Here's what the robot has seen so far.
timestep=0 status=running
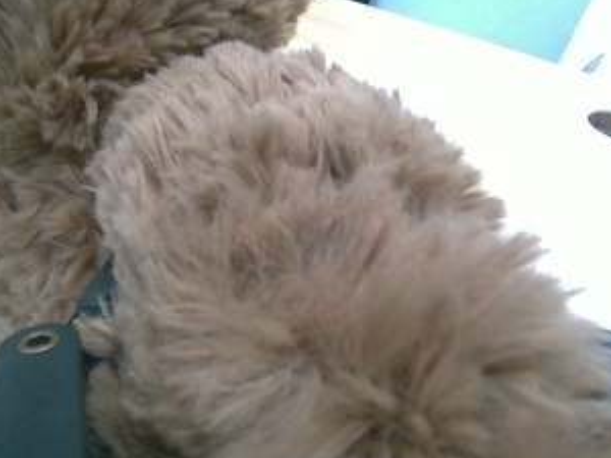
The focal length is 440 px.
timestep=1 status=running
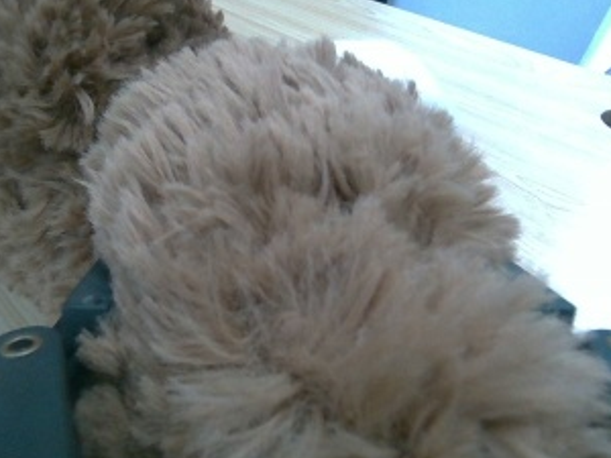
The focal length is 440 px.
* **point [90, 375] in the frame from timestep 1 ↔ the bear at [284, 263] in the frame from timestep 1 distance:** 3.7 centimeters
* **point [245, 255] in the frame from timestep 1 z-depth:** 6.9 centimeters
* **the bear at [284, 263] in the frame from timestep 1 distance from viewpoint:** 6.8 centimeters
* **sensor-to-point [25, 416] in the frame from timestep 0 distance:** 5.5 centimeters
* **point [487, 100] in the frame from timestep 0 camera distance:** 34.8 centimeters
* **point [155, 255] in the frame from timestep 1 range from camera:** 7.0 centimeters
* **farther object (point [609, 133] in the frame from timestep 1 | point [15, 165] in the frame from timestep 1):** Point [609, 133] in the frame from timestep 1
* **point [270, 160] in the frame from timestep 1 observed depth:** 7.5 centimeters
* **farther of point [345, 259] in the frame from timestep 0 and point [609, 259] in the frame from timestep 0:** Point [609, 259] in the frame from timestep 0
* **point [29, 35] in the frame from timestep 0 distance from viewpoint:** 9.9 centimeters
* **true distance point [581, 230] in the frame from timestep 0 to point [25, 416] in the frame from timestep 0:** 26.0 centimeters
